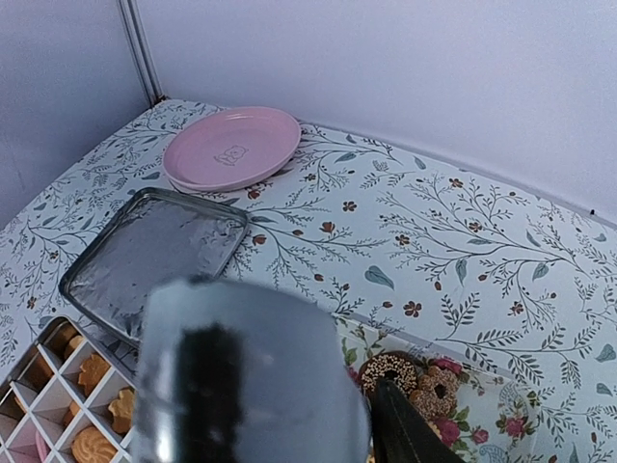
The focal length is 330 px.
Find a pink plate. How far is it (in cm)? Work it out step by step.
Pixel: (236, 147)
Endpoints: (165, 171), (299, 127)
Span in the image = √((299 − 165)² + (171 − 127)²) = 141 px
Actual span ≈ 19.5 cm
Distance from the camera = focal length × actual span ÷ span in the image = 330 × 19.5 ÷ 141 = 45.6 cm
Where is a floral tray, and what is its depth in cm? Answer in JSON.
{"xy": [492, 426], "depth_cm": 19.6}
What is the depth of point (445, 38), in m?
0.328
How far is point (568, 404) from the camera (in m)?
0.194
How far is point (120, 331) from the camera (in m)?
0.274
